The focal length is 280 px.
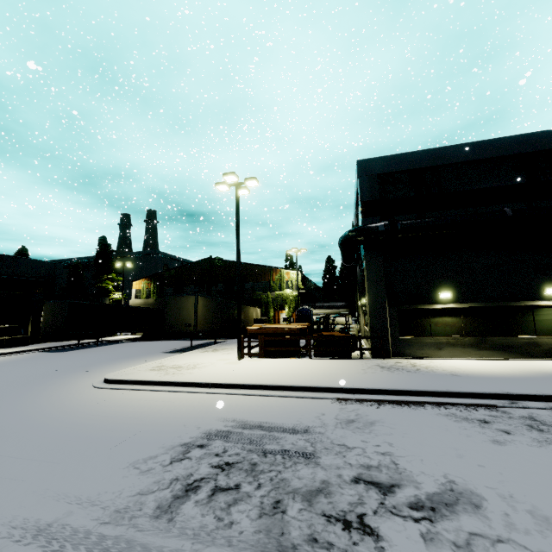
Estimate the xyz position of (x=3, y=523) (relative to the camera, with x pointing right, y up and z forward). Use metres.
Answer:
(-3.72, -3.38, 3.78)

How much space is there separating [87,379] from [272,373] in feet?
27.5

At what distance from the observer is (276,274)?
34.6 m

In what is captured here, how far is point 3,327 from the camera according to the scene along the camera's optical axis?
945 inches

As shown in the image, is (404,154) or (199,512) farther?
(404,154)

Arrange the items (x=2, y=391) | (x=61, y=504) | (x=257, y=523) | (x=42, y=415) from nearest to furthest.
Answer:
1. (x=257, y=523)
2. (x=61, y=504)
3. (x=42, y=415)
4. (x=2, y=391)

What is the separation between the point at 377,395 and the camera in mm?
8516

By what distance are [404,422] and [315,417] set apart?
2.13m

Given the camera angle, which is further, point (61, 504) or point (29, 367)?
point (29, 367)

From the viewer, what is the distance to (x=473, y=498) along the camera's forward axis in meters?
3.97

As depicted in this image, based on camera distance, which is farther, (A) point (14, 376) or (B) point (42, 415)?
(A) point (14, 376)

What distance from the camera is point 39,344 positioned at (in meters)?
26.9

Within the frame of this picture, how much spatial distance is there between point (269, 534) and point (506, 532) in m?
2.87

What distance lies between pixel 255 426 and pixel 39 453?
4.51 m

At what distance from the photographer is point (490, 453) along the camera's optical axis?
5148mm

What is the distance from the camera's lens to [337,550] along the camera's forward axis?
3.16 meters

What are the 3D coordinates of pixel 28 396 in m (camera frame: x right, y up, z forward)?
(-8.94, -4.34, 9.95)

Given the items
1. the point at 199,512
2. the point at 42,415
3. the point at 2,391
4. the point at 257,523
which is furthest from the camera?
the point at 2,391

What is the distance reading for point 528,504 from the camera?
3.81 metres

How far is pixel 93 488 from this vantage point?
4457 millimetres

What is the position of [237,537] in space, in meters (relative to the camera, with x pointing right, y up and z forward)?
(-0.47, -3.22, 3.40)

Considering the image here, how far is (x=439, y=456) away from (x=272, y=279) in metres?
29.9

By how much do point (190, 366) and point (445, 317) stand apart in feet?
42.7
